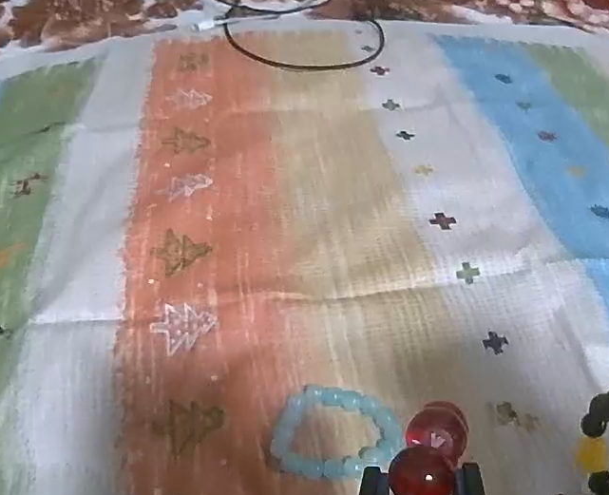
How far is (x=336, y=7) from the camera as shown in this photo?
71.1cm

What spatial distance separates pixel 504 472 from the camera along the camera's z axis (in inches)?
11.01

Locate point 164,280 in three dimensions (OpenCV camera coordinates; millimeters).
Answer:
(-92, 19, 376)

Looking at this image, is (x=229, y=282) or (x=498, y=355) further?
(x=229, y=282)

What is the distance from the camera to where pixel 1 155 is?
49.3cm

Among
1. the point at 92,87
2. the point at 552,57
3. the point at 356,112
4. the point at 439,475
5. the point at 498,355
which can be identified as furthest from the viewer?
the point at 552,57

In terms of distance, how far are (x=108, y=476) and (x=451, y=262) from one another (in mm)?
257

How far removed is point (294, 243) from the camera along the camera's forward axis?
0.404 metres

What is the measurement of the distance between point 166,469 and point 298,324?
0.121 metres

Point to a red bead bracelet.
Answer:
[420,479]

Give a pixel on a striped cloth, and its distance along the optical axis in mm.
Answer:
(314, 248), 401 mm

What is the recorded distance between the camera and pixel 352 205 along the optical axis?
1.422 feet

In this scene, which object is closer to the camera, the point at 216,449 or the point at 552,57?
the point at 216,449

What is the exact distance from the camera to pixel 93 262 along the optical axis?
1.271ft

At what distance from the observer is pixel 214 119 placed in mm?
515

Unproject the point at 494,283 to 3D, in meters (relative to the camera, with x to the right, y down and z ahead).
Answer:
(0.126, 0.023, 0.375)

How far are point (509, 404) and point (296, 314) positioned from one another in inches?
5.47

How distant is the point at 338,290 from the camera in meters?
0.375

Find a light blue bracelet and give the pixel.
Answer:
(327,434)

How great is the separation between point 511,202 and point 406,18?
0.373 meters
